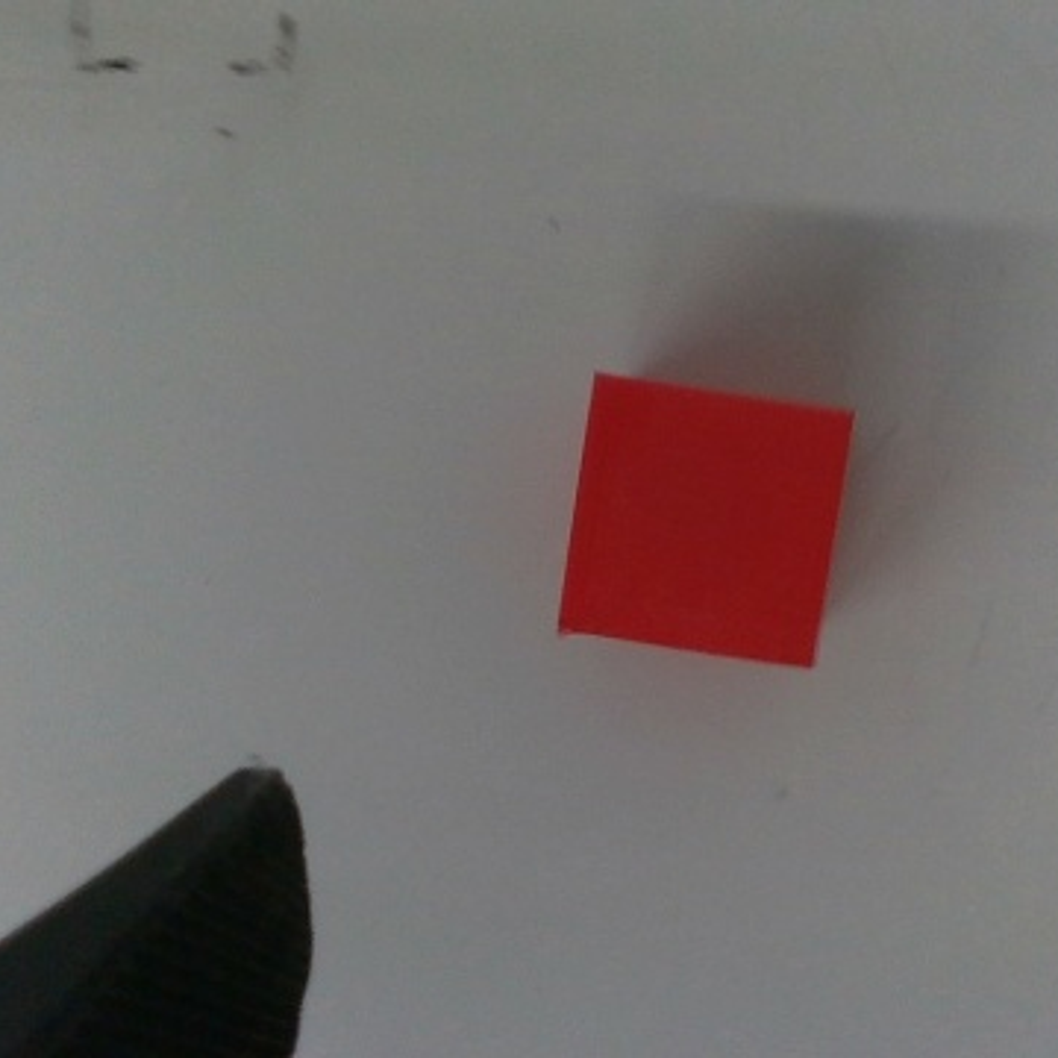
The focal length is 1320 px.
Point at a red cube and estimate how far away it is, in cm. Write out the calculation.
Pixel: (697, 521)
Edges: (573, 501), (835, 540)
Size in the image = √((835 - 573)² + (540 - 501)²) = 265 px
Actual size ≈ 5.0 cm
Depth = focal length × actual size / size in the image = 1320 × 5.0 / 265 = 24.9 cm
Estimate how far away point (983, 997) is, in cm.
30.1
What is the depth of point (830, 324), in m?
0.29
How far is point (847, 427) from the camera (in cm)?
25.2
